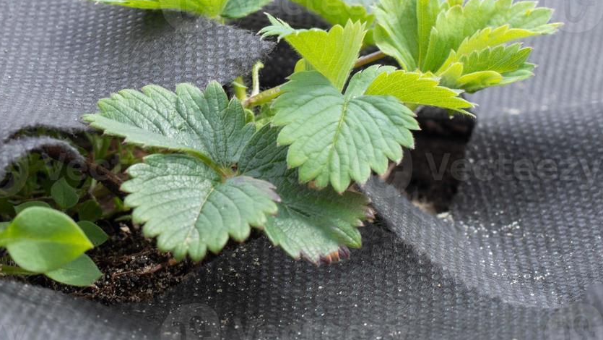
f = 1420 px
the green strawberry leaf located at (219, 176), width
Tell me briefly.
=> About 65 millimetres across.
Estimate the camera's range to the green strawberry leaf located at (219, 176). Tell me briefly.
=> It's roughly 320 millimetres from the lens.
